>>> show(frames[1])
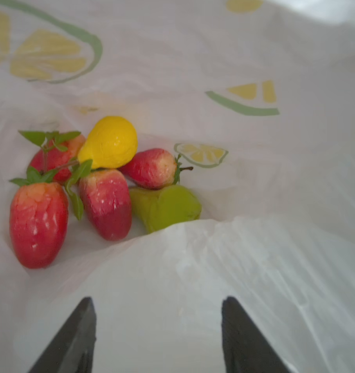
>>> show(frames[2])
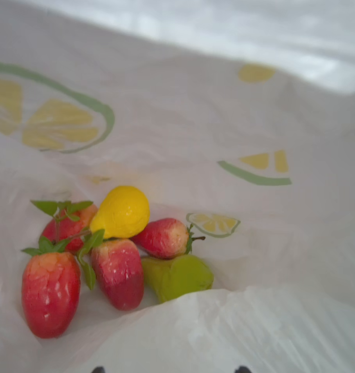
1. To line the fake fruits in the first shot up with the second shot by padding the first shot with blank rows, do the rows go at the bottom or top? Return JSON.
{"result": "top"}
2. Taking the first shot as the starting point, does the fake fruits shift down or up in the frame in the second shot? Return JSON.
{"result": "down"}
